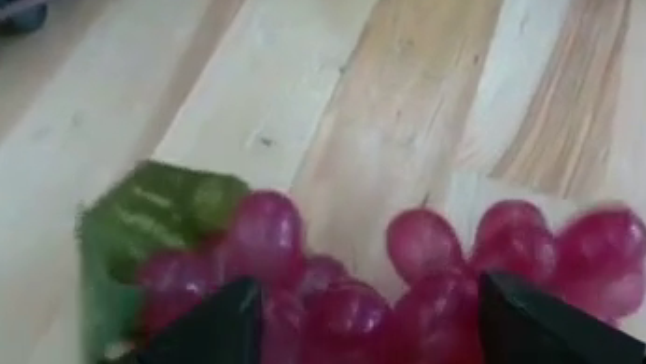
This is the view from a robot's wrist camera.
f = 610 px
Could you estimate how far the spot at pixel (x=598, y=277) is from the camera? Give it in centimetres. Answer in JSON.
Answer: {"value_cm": 12.1}
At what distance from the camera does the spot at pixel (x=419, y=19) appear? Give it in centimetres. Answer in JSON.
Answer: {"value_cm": 21.4}
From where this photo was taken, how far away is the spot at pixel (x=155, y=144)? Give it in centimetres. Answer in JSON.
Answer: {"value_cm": 18.6}
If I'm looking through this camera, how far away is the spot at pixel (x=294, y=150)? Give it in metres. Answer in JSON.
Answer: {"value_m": 0.184}
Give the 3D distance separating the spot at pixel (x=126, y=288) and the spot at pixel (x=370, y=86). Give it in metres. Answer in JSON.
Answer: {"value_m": 0.113}
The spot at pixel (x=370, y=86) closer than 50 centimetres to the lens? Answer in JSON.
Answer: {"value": true}
